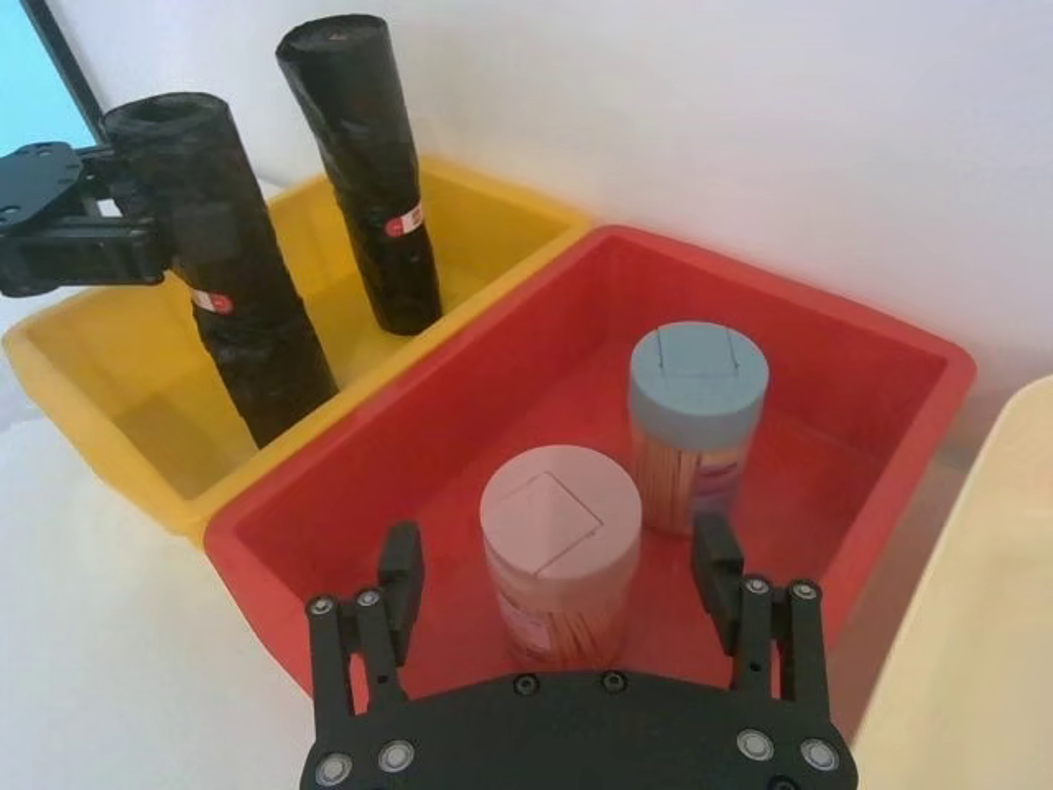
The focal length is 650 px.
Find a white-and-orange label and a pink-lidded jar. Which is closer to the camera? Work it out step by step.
White-and-orange label: pixel (206, 300), depth ~ 26.8 cm
Pink-lidded jar: pixel (560, 534), depth ~ 18.8 cm
Depths: 18.8 < 26.8
Closer: pink-lidded jar
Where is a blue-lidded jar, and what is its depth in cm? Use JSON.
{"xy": [700, 413], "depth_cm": 21.8}
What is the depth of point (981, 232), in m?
0.246
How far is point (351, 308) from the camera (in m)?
0.401
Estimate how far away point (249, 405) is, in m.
0.298
